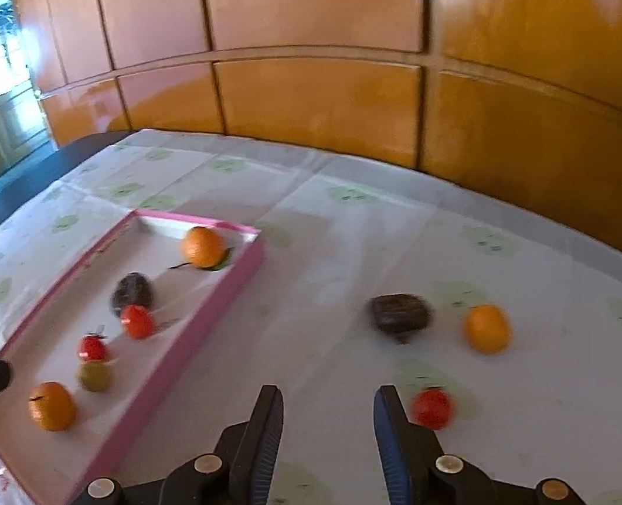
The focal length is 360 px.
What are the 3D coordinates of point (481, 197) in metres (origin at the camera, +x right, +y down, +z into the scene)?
(0.211, -0.074, 0.414)

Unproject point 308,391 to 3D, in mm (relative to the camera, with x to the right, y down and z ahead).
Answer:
(-3, 97, 240)

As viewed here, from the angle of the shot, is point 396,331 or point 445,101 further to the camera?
point 445,101

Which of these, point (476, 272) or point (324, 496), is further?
point (476, 272)

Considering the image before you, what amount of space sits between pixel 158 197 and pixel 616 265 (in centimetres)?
59.5

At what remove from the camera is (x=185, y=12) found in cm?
52.6

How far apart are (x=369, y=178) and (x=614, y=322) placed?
33.5 cm

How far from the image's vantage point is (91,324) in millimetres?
298

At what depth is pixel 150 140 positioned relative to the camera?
0.683 meters

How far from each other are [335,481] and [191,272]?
0.763 ft

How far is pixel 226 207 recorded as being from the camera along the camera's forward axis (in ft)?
1.409

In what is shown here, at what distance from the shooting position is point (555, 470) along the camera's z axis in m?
0.170

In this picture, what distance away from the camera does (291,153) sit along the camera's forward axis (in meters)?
0.532

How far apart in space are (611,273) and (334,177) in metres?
0.362

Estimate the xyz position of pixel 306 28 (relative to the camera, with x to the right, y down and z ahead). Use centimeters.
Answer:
(-1.0, -32.1, 44.2)

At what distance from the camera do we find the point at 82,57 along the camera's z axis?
30.35 inches

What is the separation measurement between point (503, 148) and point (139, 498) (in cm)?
47.1

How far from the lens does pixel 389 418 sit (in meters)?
0.093

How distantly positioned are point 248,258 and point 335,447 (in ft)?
0.585

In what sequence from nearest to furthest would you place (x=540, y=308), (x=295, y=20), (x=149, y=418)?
(x=149, y=418) < (x=540, y=308) < (x=295, y=20)

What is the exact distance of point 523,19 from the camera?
0.284 m

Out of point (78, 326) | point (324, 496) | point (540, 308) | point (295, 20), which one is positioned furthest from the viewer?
point (295, 20)
